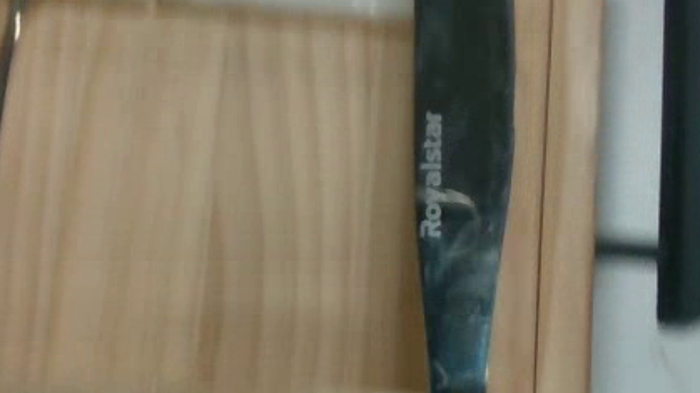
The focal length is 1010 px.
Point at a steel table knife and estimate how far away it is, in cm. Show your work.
Location: (463, 122)
Opposite edges: (416, 205), (507, 205)
Apparent span = 507 - 416 = 91 px
Actual span ≈ 1.6 cm
Depth = focal length × actual span / apparent span = 1010 × 1.6 / 91 = 17.8 cm
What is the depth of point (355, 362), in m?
0.40
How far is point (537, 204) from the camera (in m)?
0.34
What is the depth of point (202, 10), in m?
0.42
